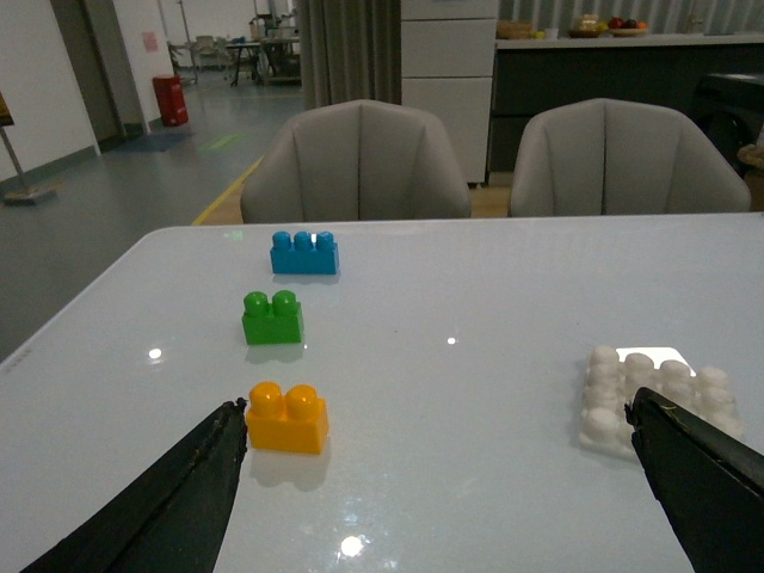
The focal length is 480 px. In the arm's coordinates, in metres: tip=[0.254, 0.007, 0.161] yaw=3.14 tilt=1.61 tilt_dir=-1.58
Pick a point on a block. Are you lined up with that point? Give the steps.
Block: pixel (290, 423)
Spot straight below the gripper: below the image
Gap right in the image ≈ -0.078 m
Gap up in the image ≈ 0.221 m
Image right, in the arm's axes = (cos(yaw), sin(yaw)) = (cos(3.14), sin(3.14)) = (-1.000, 0.002)
Image up, in the arm's axes = (-sin(yaw), cos(yaw)) = (-0.002, -1.000)
Move = gap right × image right + gap up × image up = -0.078 × (-1.000, 0.002) + 0.221 × (-0.002, -1.000) = (0.078, -0.221) m
Goal = tip + move = (0.254, 0.007) + (0.078, -0.221) = (0.332, -0.214) m
Length of the move = √(0.078² + (-0.221)²) = 0.234 m
Lined up (within 0.02 m)? 0.234 ≥ 0.02, so no
